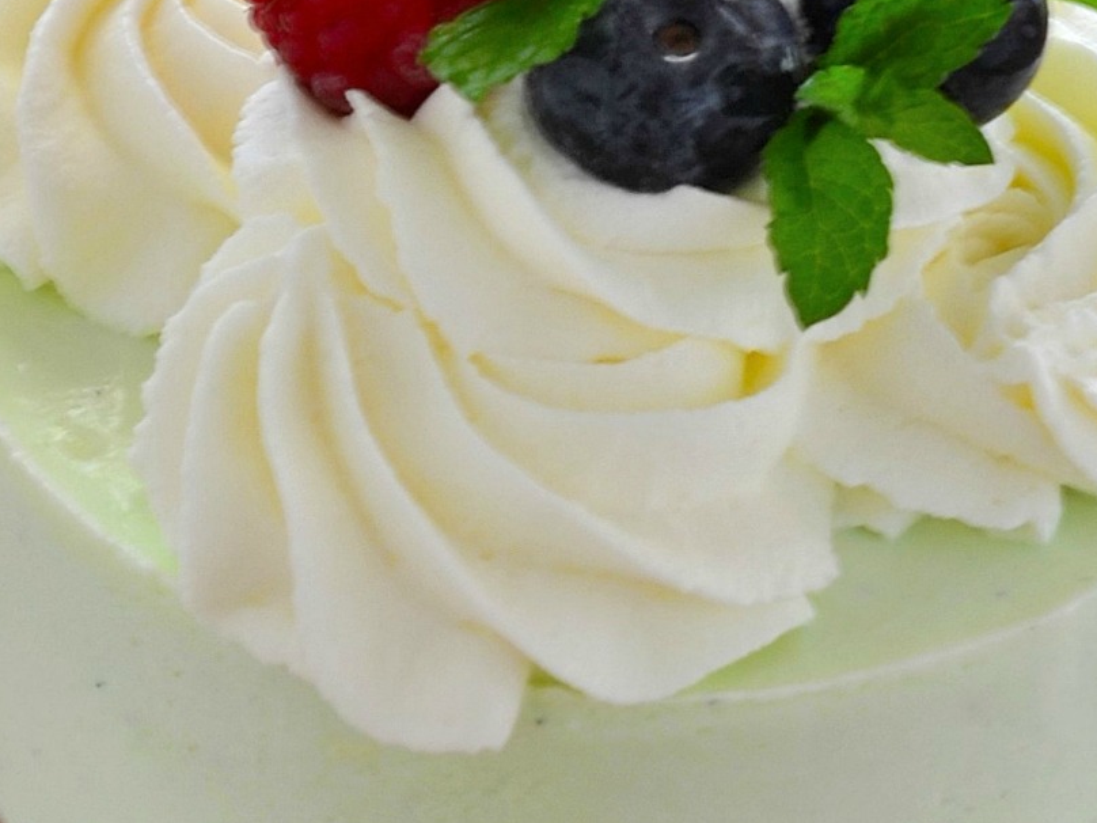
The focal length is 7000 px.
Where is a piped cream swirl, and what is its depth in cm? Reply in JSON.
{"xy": [482, 427], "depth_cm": 40.0}
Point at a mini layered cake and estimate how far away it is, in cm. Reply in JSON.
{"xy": [599, 516], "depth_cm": 39.6}
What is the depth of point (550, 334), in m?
0.400
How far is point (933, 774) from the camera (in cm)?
40.5
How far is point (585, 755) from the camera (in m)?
0.399
